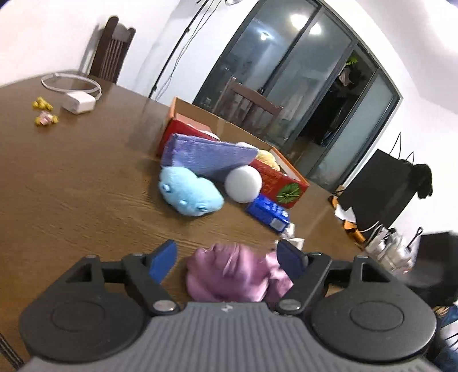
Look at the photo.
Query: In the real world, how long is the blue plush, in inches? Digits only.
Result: 3.5
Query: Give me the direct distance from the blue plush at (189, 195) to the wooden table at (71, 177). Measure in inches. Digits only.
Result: 5.7
